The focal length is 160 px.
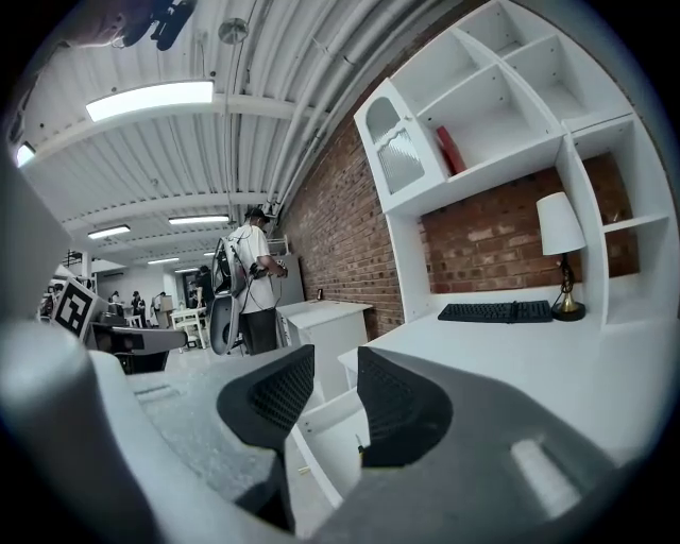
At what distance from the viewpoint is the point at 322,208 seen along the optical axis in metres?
1.81

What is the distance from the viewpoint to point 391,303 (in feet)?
3.69

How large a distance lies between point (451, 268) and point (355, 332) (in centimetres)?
79.7

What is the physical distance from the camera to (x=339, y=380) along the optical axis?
1.06 metres

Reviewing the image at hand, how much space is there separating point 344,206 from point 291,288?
5.108 feet

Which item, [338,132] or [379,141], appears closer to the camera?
[379,141]

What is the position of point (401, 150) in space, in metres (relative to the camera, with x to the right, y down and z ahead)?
(0.265, -0.494, 0.550)

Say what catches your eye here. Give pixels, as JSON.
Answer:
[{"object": "drawer", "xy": [332, 424]}]

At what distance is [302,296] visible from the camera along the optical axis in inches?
99.30

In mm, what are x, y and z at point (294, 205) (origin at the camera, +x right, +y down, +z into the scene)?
(-719, -1101, 2603)

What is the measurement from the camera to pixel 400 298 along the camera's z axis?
1.06 meters

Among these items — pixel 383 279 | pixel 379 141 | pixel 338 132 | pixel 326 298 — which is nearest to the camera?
pixel 379 141

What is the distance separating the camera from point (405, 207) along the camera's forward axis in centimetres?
65.3

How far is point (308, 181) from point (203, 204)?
2.11 metres

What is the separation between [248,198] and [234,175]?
1.944ft

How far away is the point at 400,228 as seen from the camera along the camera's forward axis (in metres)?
0.72

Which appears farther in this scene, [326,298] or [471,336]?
[326,298]

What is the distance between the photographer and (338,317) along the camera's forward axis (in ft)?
3.69
